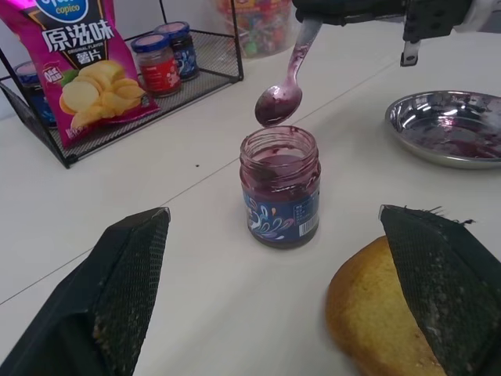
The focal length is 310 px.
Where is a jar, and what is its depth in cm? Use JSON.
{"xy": [279, 156], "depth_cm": 22.0}
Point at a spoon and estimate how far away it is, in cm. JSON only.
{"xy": [279, 102], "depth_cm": 20.3}
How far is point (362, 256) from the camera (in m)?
0.201
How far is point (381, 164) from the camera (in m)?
0.300
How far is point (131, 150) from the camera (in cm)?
37.5
